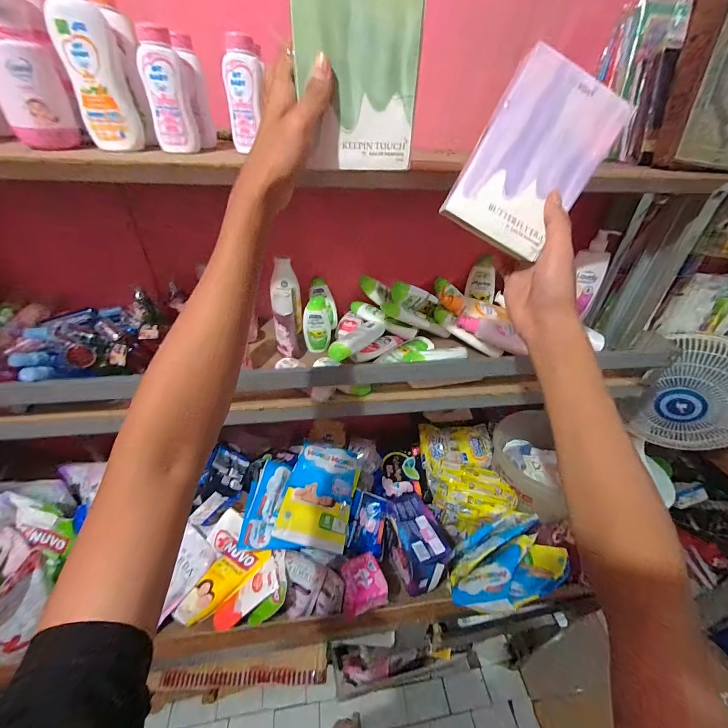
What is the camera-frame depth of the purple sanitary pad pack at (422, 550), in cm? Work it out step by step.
Edges: (389, 500), (436, 587)
True size parallel to the image plane ≈ 22.0 cm
Size in the image = √((436 − 389)² + (587 − 500)²) = 99 px
Focal length ≈ 330 px
Depth = focal length × true size ÷ size in the image = 330 × 22.0 ÷ 99 = 73.3 cm
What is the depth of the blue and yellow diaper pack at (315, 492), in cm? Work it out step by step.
Edges: (329, 445), (306, 547)
True size parallel to the image plane ≈ 22.5 cm
Size in the image = √((329 − 306)² + (547 − 445)²) = 105 px
Depth = focal length × true size ÷ size in the image = 330 × 22.5 ÷ 105 = 70.7 cm
